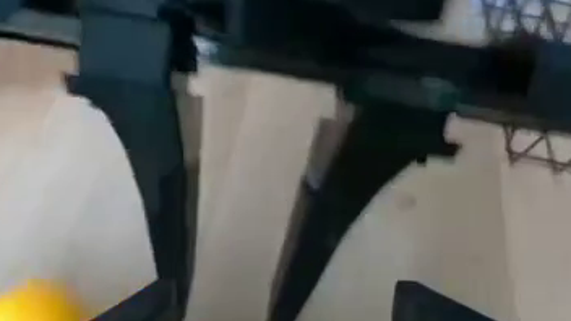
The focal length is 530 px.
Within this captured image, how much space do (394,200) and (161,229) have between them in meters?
0.142

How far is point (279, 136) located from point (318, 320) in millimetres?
97

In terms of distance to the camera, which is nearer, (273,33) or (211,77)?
(273,33)

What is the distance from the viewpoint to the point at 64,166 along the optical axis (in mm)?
231

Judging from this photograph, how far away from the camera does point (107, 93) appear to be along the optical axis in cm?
12.6

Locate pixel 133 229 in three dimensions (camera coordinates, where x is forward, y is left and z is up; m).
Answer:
(0.217, 0.065, -0.029)

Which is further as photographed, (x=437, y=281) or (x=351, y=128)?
(x=437, y=281)

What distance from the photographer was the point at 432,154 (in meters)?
0.134

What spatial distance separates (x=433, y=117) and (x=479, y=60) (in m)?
0.022

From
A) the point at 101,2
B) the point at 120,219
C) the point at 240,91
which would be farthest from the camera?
the point at 240,91

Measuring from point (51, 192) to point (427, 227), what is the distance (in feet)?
0.560

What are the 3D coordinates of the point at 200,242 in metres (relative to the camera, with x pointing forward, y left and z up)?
(0.220, 0.037, -0.035)

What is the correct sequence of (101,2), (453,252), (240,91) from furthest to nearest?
(240,91), (453,252), (101,2)

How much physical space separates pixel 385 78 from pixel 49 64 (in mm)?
205

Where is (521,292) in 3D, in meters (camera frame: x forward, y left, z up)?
(0.236, -0.104, -0.059)

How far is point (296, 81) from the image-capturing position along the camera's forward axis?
0.964ft

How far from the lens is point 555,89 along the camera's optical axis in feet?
0.415

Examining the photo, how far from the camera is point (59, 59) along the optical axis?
0.272m

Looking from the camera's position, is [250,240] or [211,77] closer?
[250,240]

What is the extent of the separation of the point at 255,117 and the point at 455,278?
12.2cm

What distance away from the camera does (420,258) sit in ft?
0.778

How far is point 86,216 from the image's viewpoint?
0.217m

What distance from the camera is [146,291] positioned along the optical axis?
0.305ft
